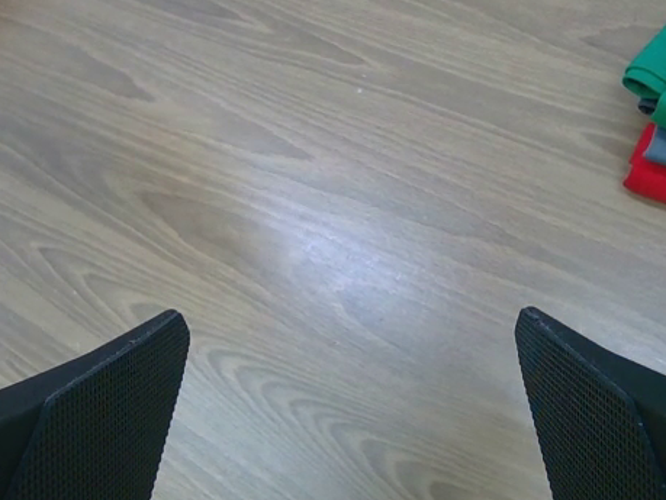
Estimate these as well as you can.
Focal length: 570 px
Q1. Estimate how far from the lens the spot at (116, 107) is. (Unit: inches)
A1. around 16.6 inches

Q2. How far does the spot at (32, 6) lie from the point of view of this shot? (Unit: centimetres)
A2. around 47.8 centimetres

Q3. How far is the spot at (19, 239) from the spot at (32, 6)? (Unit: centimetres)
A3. around 20.4 centimetres

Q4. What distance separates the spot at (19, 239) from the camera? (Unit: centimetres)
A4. around 41.6 centimetres

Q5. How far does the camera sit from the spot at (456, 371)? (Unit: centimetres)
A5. around 30.1 centimetres

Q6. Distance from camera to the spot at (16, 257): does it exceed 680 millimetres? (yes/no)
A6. no

